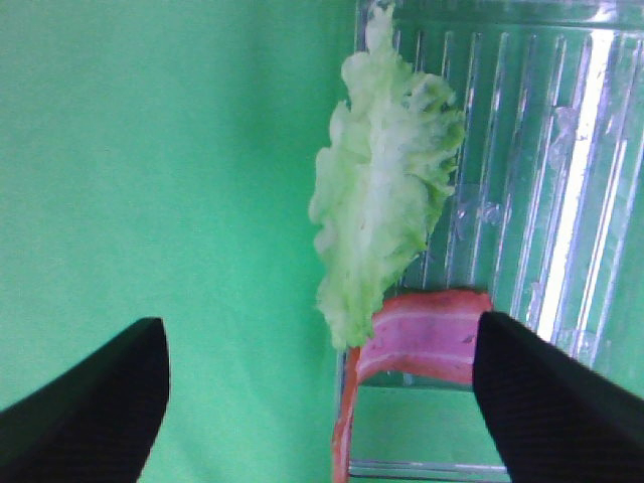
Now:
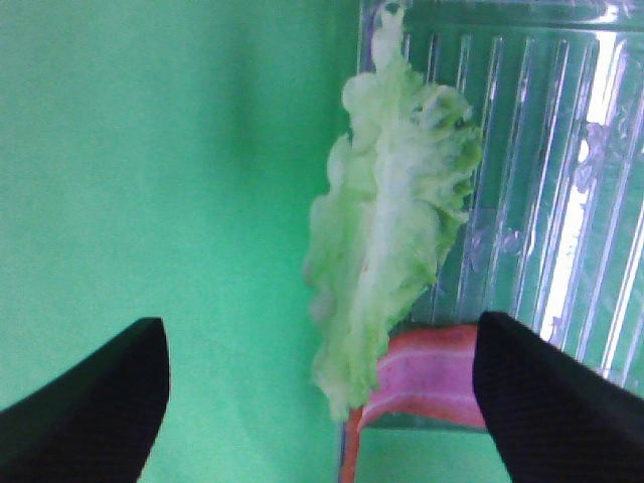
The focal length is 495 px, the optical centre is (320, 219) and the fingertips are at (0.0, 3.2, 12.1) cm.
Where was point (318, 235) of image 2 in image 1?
[322, 180]
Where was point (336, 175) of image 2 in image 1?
[337, 132]
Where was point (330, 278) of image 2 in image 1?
[332, 219]
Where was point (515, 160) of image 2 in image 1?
[494, 140]
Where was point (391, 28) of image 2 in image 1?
[382, 20]
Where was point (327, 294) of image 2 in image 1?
[330, 231]
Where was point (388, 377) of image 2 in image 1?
[383, 337]
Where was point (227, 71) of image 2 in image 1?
[242, 61]
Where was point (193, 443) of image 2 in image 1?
[204, 402]
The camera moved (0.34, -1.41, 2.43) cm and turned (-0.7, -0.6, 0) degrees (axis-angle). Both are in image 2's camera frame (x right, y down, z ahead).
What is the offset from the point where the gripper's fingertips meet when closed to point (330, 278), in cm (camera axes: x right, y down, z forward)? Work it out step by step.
In image 1: (332, 219)
Lens distortion: small
Without the rotation = (332, 219) rotated by (0.7, 0.6, 0) degrees = (337, 213)
Shift in y = 213 - 278 = -65 px
Pixels from centre = 213 - 219 = -6 px
Depth = (focal length × move down - pixels from centre × move ahead) / shift = (495 × (-1.41) - (-6) × 2.43) / (-65) = (-697.95 - (-14.58)) / (-65) = -683.37 / (-65) = 10.5 cm
Right of the camera = (x - centre x) × depth / focal length = (330 - 320) × 10.5 / 495 = 0.2 cm
Down from the camera = (y - centre y) × depth / focal length = (278 - 219) × 10.5 / 495 = 1.3 cm
Offset = (right, down, depth) - fingertips = (0.2, 1.3, 10.5) - (0.0, 3.2, 12.1) = (0.2, -1.9, -1.6) cm
Is that point where the fingertips would close? no
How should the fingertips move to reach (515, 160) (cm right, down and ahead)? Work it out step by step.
In image 1: (494, 140)
Lens distortion: small
Without the rotation = (494, 140) rotated by (0.7, 0.6, 0) degrees = (500, 133)
Shift in y = 133 - 160 = -27 px
Pixels from centre = 133 - 219 = -86 px
Depth = (focal length × move down - pixels from centre × move ahead) / shift = (495 × (-1.41) - (-86) × 2.43) / (-27) = (-697.95 - (-208.98)) / (-27) = -488.97 / (-27) = 18.1 cm
Right of the camera = (x - centre x) × depth / focal length = (515 - 320) × 18.1 / 495 = 7.1 cm
Down from the camera = (y - centre y) × depth / focal length = (160 - 219) × 18.1 / 495 = -2.2 cm
Offset = (right, down, depth) - fingertips = (7.1, -2.2, 18.1) - (0.0, 3.2, 12.1) = (7.1, -5.4, 6.0) cm
Is that point where the fingertips would close? no
